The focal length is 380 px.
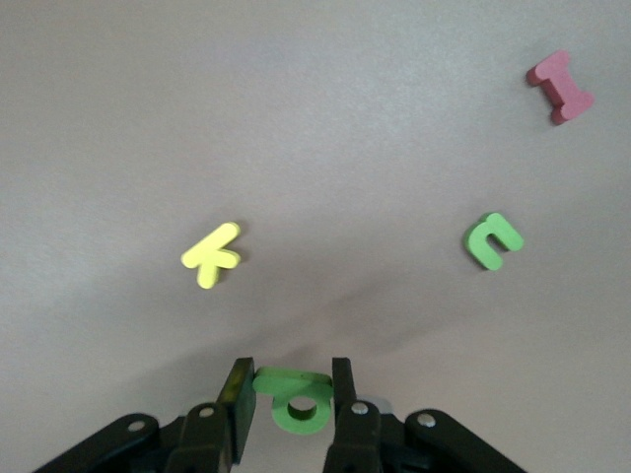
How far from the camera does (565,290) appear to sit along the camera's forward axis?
203 millimetres

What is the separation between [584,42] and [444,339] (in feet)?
0.543

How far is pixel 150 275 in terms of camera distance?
0.205 metres

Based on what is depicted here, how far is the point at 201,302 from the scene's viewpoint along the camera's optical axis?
8.15 inches

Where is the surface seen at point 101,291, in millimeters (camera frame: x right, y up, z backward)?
(-118, -29, -207)

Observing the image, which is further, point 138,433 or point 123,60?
point 123,60

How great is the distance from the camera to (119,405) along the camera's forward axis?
0.216m

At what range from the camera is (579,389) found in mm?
210

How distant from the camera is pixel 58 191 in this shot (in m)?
0.200

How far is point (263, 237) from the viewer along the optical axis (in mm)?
202

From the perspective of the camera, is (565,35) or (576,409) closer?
(565,35)

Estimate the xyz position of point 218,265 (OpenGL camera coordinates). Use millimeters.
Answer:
(-51, -14, -197)

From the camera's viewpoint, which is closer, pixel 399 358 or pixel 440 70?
pixel 440 70

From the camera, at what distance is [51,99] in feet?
0.636

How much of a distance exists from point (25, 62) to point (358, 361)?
0.763ft

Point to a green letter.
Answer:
[294,399]

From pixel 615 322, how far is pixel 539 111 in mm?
121

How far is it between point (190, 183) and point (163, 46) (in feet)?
0.227
